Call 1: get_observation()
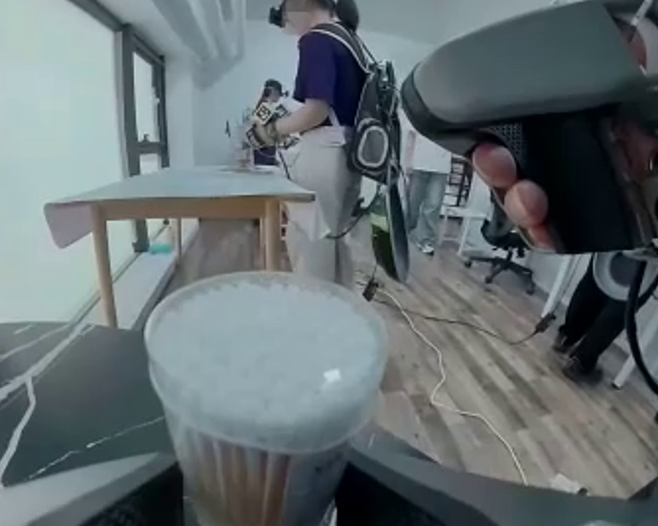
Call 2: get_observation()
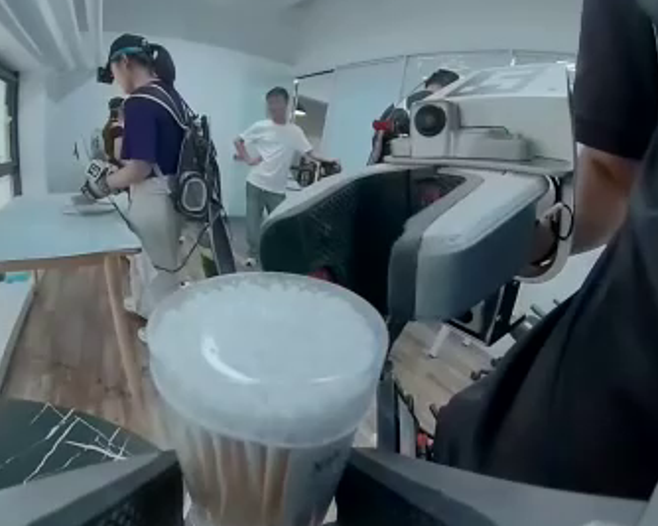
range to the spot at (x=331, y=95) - 384.1 cm.
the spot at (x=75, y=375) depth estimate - 106.2 cm.
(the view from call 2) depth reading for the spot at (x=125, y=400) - 104.7 cm.
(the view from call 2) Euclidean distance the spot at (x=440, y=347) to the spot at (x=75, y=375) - 230.9 cm.
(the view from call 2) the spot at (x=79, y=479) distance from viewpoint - 4.2 cm.
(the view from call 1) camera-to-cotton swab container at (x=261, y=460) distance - 5.0 cm.
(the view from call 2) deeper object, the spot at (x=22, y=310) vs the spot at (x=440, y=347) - The spot at (x=440, y=347).
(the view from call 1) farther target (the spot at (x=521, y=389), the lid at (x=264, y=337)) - The spot at (x=521, y=389).
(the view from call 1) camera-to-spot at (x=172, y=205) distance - 75.2 cm.
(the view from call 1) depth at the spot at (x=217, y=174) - 123.8 cm.
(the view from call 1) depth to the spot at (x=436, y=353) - 147.0 cm.
